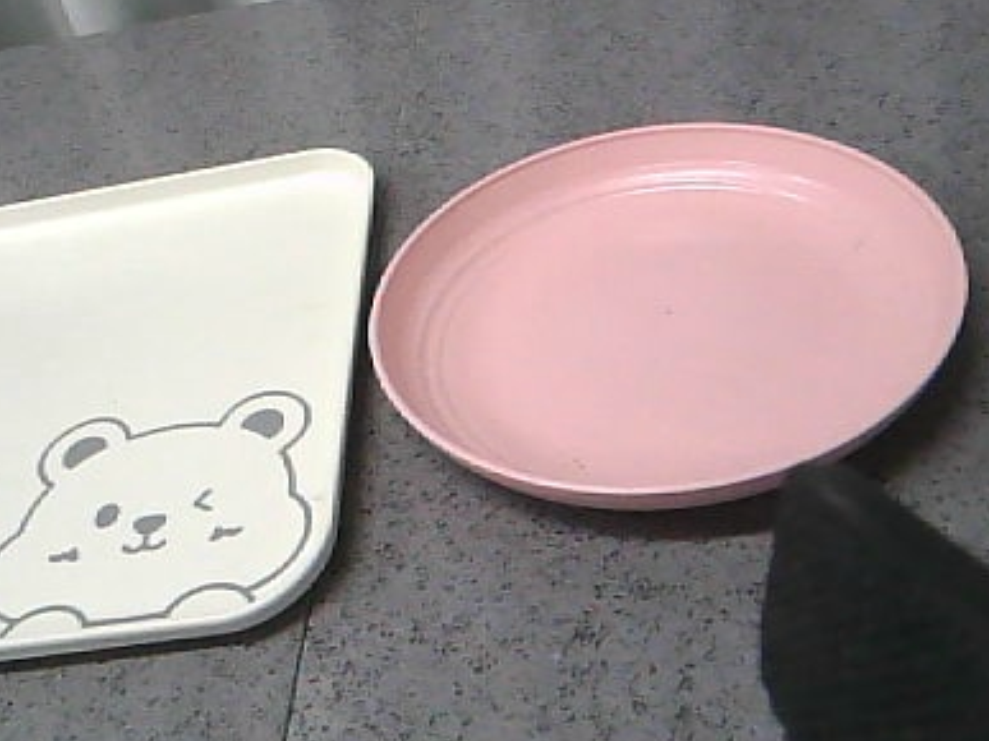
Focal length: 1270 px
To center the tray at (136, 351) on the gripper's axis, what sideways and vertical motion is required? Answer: 3.8 inches to the left / 6.1 inches down.
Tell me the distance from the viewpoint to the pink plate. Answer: 17.6 inches.
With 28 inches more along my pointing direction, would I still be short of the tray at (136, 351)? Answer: No.
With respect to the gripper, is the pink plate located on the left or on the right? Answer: Right.
